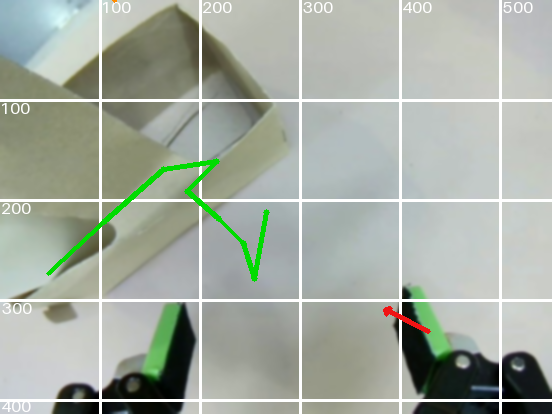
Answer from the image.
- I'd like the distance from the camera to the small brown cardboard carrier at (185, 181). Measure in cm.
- 17.6cm
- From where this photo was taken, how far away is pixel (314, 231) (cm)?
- 23.6cm
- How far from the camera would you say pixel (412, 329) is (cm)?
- 11.1cm
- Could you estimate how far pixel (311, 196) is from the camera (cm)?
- 23.8cm
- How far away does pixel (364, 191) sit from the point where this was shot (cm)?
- 23.3cm
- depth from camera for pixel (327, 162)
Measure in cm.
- 23.8cm
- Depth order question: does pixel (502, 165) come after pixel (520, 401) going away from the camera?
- Yes
